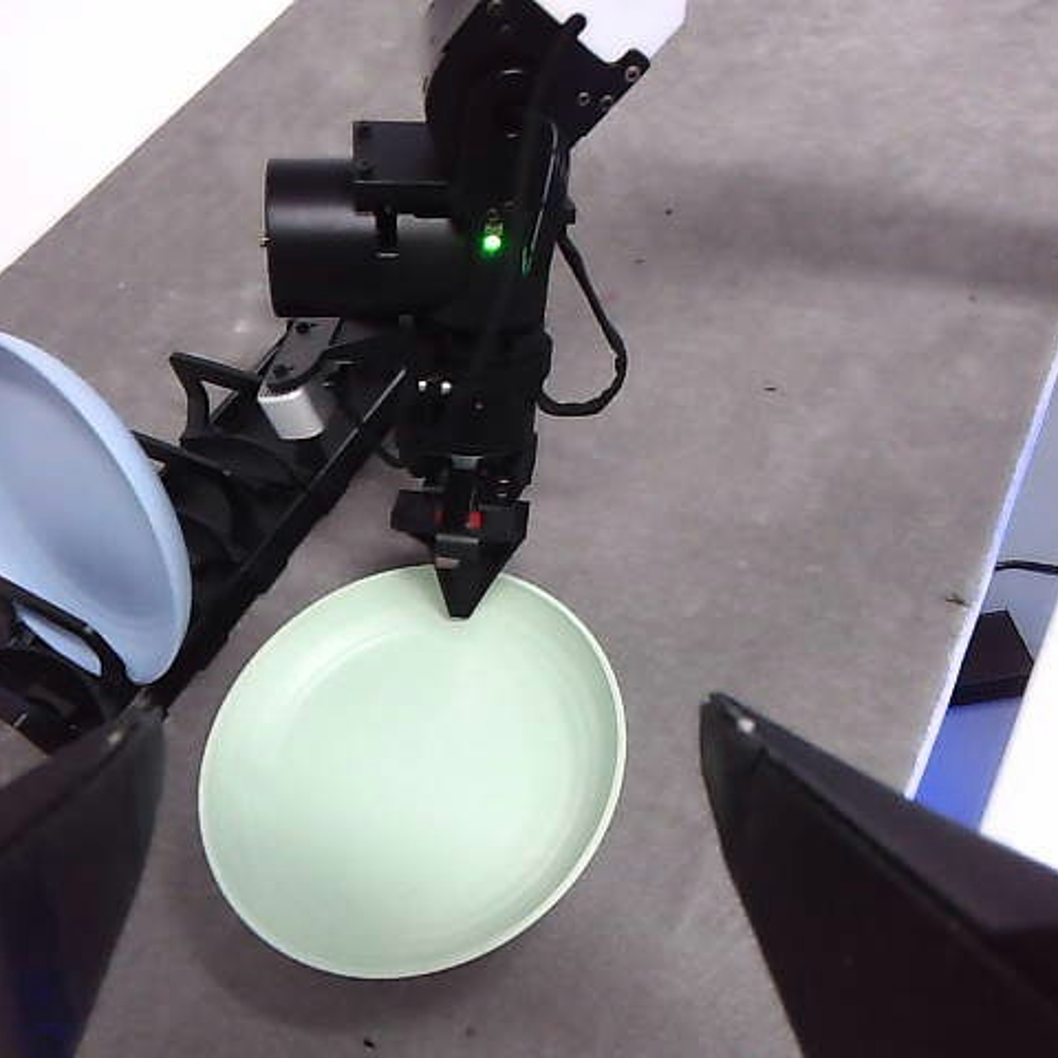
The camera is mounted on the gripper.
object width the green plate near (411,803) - 0.20 m
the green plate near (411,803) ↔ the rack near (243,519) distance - 0.19 m
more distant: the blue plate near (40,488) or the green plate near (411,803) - The blue plate
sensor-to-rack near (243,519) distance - 0.56 m
